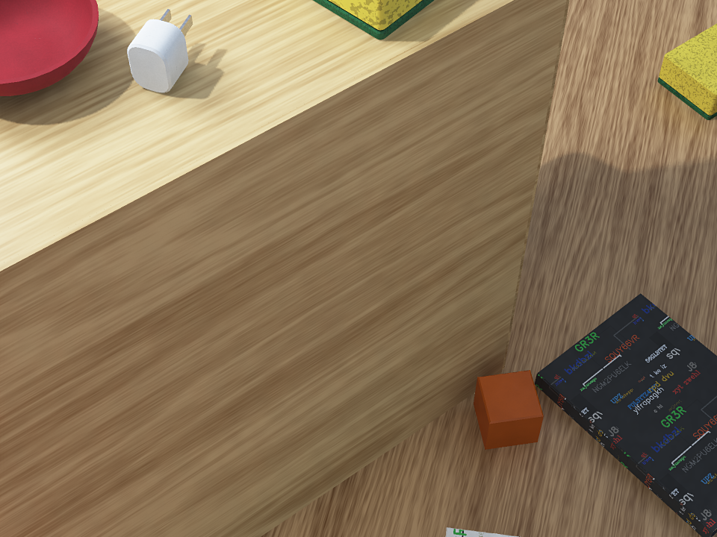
distance the plug located at x=159, y=53 to the cube located at x=508, y=409 - 18.9 in.
larger camera distance the cube located at x=508, y=409 or the plug located at x=159, y=53 - The cube.
point x=405, y=84 z distance from camera - 26.9 in.
